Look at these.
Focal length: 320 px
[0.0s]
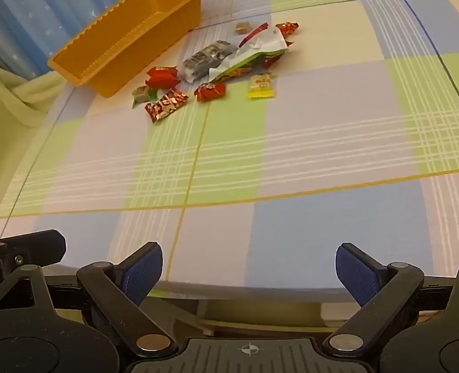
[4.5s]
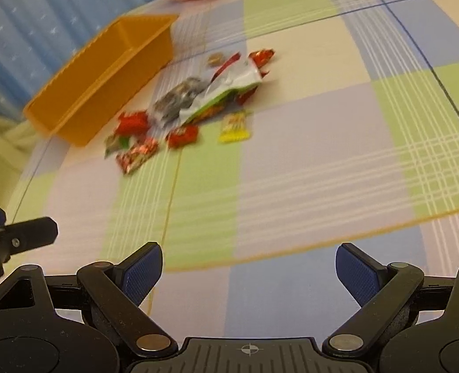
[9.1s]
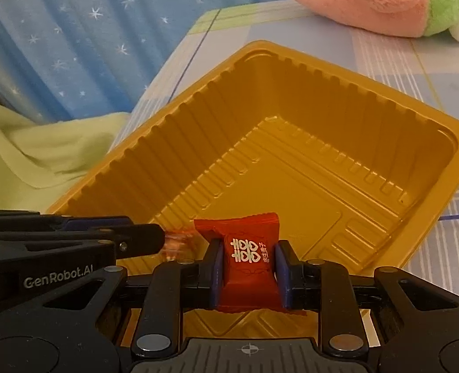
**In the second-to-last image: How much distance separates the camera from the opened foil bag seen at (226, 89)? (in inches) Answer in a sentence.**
I'd estimate 13.4 in.

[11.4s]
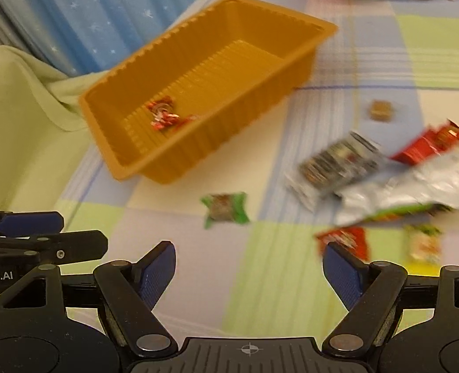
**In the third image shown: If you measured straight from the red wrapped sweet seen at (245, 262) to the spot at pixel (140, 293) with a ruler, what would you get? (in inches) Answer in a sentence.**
That's roughly 1.9 in.

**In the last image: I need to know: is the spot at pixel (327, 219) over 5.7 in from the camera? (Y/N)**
Y.

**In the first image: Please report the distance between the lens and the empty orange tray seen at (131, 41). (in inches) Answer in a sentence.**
It's about 17.0 in away.

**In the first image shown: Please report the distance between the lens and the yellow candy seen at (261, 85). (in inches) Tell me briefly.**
14.3 in, roughly.

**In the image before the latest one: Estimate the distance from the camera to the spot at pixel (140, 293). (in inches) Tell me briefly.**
3.5 in from the camera.

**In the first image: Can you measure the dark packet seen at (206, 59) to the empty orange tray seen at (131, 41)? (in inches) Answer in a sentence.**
I'd say 4.8 in.

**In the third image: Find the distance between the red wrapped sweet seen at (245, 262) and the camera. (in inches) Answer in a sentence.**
It's about 4.9 in away.

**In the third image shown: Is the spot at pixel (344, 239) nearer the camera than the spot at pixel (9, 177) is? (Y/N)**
Y.

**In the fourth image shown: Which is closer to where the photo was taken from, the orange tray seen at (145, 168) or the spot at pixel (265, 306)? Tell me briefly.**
Should be the spot at pixel (265, 306).

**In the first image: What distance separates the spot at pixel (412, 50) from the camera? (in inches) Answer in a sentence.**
I'd estimate 13.2 in.

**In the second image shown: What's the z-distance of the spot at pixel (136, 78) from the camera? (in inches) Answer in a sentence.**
The depth is 18.3 in.

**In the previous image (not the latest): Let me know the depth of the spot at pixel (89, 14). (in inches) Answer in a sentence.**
It's 24.7 in away.

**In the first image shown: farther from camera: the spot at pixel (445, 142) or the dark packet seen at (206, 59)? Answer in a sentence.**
The dark packet seen at (206, 59), it's more distant.

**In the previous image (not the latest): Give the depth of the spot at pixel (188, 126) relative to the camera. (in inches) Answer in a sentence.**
The depth is 10.7 in.

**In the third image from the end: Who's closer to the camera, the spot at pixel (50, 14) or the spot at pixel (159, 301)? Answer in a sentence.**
The spot at pixel (159, 301) is nearer the lens.

